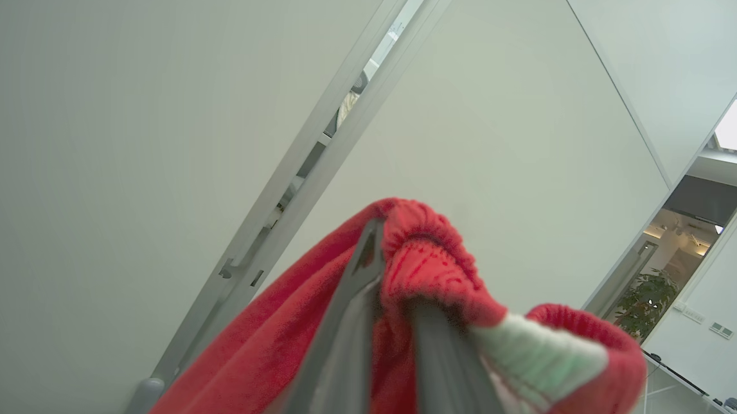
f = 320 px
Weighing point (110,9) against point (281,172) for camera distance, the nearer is point (110,9).
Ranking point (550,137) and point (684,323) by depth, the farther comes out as point (684,323).
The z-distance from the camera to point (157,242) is 19 inches.
